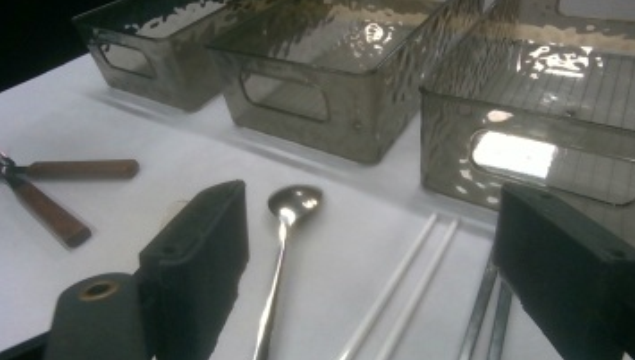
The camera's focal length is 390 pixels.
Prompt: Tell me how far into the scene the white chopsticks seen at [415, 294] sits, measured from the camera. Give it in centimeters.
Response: Approx. 20.8 cm.

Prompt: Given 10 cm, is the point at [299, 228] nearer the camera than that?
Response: No.

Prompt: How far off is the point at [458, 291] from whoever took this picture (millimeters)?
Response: Approx. 206 mm.

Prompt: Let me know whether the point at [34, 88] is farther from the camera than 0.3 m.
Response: Yes.

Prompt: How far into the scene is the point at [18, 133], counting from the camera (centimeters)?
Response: Approx. 40.9 cm.

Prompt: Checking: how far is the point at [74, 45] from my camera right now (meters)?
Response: Approx. 0.789 m.

